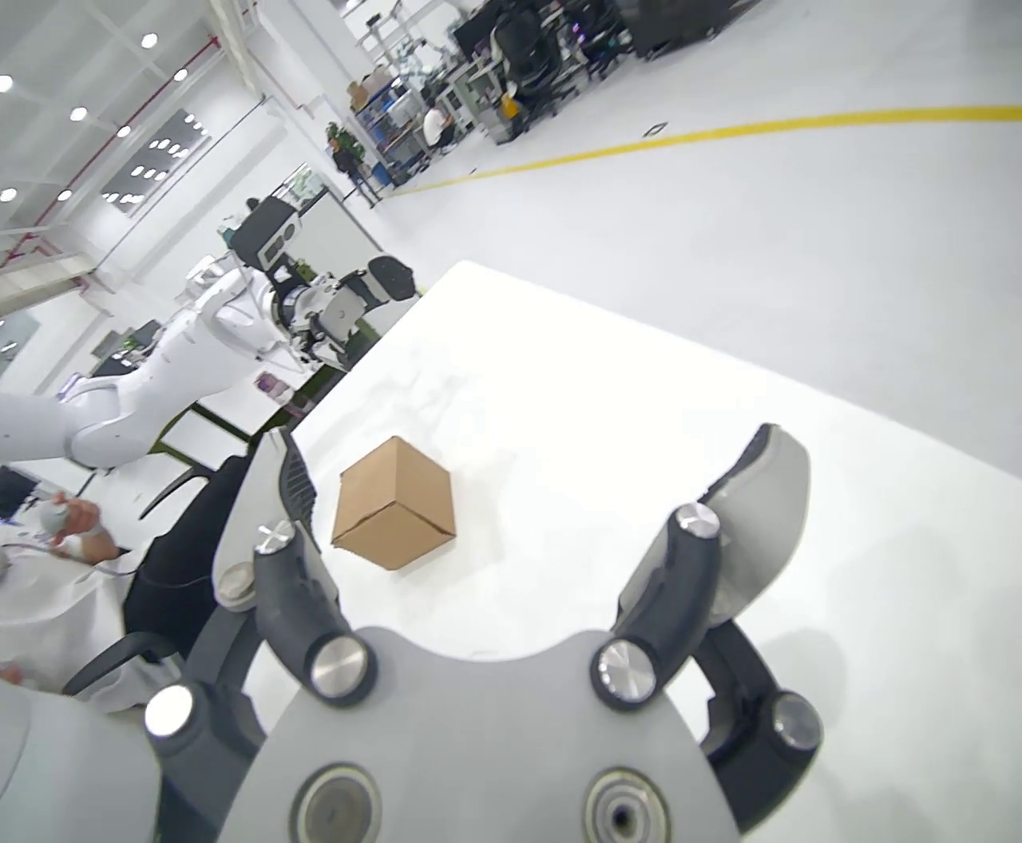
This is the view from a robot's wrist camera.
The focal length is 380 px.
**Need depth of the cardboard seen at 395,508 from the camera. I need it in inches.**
13 inches.

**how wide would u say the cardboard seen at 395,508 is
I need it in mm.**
Roughly 127 millimetres.

